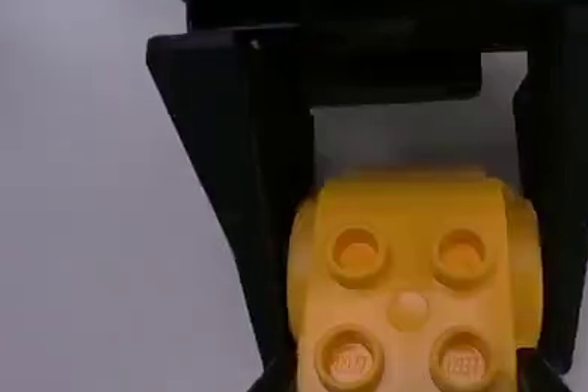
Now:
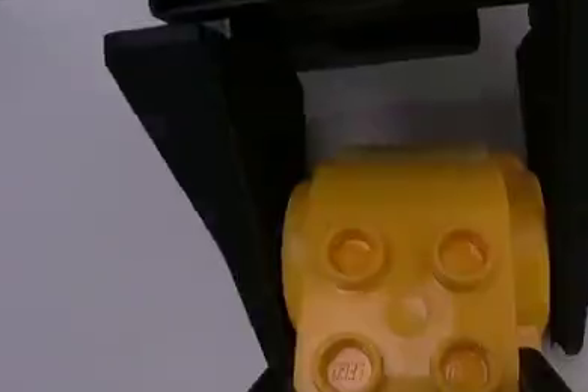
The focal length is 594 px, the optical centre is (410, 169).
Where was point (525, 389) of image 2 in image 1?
on the gripper
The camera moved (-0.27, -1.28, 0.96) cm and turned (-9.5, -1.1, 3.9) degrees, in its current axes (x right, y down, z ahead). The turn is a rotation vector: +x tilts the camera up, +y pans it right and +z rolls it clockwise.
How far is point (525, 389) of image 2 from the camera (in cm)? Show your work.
In image 1: it moves with the camera, so can't triangulate
Depth by eye ≈ 7.9 cm
